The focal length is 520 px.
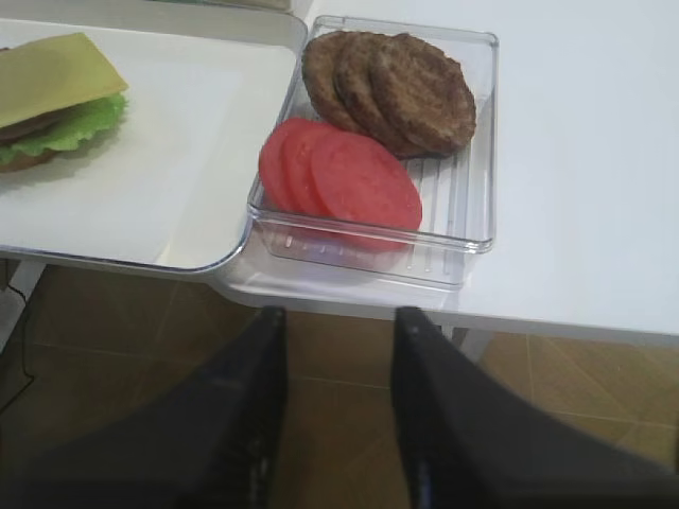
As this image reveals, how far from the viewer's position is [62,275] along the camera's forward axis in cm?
126.8

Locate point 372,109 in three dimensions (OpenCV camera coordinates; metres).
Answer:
(0.019, -0.081, 0.326)

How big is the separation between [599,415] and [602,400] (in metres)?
0.03

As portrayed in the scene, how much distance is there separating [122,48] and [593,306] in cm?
40.3

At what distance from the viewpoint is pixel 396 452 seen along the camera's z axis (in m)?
1.03

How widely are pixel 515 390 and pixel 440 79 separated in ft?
2.98

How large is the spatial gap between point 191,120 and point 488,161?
0.21 metres

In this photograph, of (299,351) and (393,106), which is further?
(299,351)

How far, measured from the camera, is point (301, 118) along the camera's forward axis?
31.9 centimetres

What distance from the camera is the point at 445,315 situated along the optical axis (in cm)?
30.0

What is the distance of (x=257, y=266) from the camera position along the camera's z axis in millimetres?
312

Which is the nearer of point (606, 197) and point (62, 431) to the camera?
point (606, 197)

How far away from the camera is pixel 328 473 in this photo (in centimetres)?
101.6

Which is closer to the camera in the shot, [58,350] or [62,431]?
[62,431]

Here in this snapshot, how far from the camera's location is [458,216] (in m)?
0.34

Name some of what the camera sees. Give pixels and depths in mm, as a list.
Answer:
- bin (456, 228): 332 mm

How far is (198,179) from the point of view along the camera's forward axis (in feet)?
1.15

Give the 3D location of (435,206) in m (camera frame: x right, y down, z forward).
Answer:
(0.062, -0.021, 0.342)
